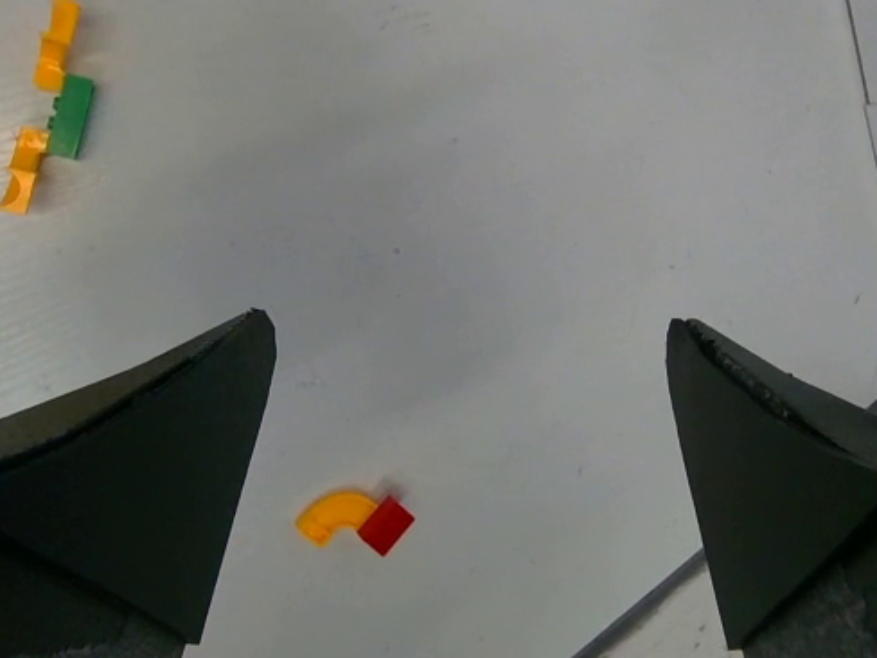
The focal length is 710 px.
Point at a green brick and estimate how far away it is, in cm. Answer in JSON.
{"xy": [70, 106], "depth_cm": 26.7}
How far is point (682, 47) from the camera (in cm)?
43.2
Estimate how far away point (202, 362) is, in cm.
11.4
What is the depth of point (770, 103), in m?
0.475
